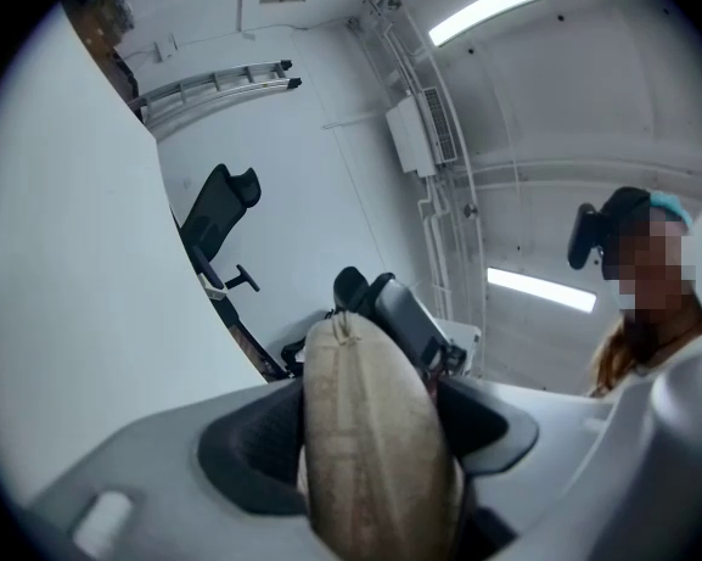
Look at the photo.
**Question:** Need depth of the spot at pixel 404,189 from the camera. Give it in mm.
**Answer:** Around 2316 mm.

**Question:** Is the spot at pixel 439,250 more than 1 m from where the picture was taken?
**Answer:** Yes.

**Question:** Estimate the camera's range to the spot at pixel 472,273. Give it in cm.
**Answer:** Looks like 243.8 cm.

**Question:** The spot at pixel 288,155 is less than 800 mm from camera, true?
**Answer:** No.

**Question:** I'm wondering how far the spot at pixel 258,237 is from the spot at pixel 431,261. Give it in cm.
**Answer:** It comes to 212.9 cm.

